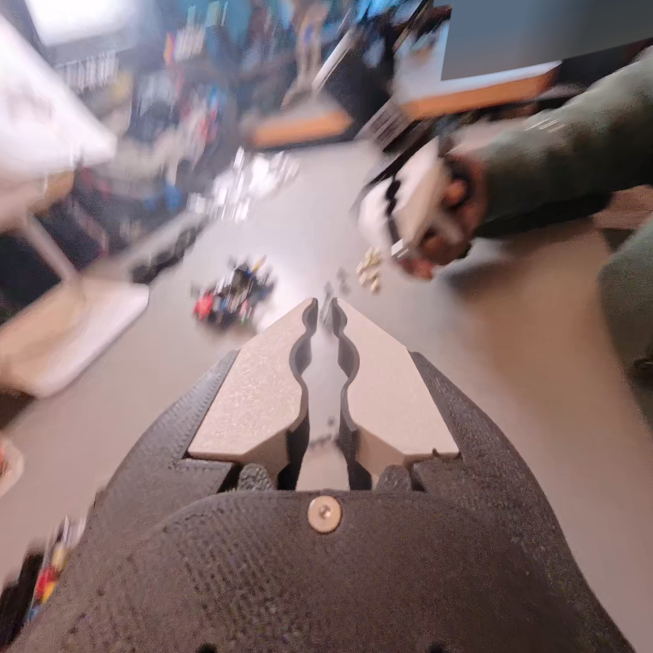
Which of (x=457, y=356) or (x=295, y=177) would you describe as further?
(x=295, y=177)

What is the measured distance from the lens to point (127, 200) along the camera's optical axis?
494 millimetres

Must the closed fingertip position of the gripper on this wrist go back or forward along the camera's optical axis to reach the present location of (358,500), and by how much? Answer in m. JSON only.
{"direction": "back", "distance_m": 0.100}

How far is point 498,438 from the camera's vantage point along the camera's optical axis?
68mm

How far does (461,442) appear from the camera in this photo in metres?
0.067

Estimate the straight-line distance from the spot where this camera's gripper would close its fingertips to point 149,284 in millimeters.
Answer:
391

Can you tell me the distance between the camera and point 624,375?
0.195 m

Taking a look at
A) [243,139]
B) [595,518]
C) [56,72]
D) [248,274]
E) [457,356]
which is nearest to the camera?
[595,518]

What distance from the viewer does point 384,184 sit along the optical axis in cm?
21.7

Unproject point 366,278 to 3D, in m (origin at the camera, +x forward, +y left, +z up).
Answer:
(0.321, -0.046, 0.056)

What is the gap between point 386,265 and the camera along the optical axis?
331 millimetres

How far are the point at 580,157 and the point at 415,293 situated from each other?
197 millimetres

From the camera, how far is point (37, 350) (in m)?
0.364

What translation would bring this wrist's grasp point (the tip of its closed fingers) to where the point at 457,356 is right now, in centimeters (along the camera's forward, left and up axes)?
(8.1, -11.2, -4.0)

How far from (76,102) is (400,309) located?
0.566m

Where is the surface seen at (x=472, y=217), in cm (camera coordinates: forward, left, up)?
(24.1, -12.9, 9.6)

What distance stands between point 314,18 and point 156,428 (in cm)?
134.4

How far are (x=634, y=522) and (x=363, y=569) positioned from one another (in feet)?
0.666

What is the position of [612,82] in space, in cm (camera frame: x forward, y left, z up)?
(26.5, -27.6, 23.6)

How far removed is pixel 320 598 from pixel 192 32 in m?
0.795

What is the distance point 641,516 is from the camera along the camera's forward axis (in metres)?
0.149

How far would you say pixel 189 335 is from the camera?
32.6cm

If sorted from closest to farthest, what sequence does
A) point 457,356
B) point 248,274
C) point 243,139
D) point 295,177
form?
point 457,356
point 248,274
point 295,177
point 243,139

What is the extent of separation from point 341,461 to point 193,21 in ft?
2.560

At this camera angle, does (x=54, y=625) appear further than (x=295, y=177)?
No

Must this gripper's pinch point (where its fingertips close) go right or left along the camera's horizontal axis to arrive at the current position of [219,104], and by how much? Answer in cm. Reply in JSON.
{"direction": "left", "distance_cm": 22.9}

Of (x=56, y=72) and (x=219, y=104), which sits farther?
(x=219, y=104)
